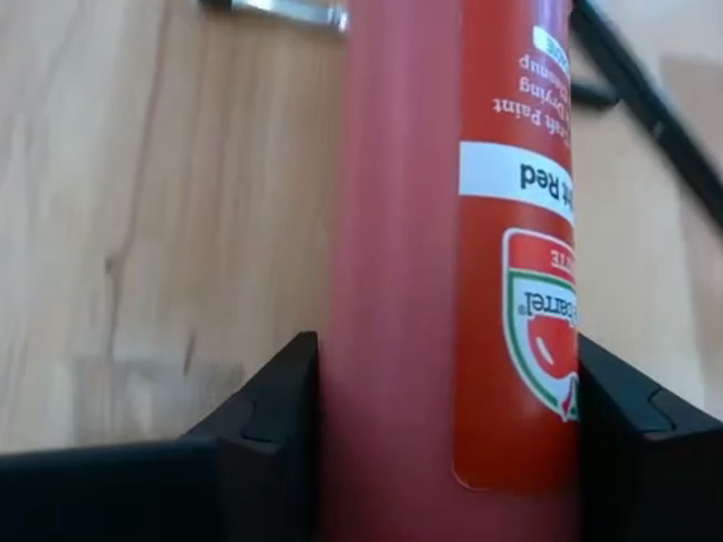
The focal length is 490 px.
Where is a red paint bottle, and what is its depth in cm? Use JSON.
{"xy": [446, 258], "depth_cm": 7.3}
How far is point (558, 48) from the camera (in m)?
0.087
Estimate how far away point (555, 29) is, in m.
0.088
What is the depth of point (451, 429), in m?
0.068
